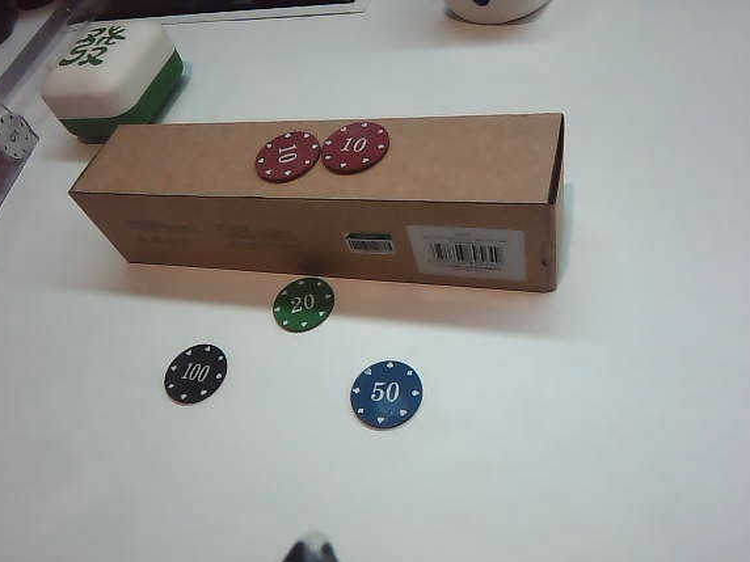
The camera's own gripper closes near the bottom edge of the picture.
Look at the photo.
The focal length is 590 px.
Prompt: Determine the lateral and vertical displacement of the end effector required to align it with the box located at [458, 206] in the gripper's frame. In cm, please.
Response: The gripper should go 4.8 cm right and 2.5 cm down.

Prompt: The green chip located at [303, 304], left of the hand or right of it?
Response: Left, that's it.

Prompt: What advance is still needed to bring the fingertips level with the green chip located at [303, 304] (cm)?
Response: 24.7 cm from the fingertips.

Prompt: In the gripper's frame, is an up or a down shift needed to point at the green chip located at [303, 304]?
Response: Shift down.

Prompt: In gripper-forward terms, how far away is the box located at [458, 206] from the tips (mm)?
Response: About 212 mm.

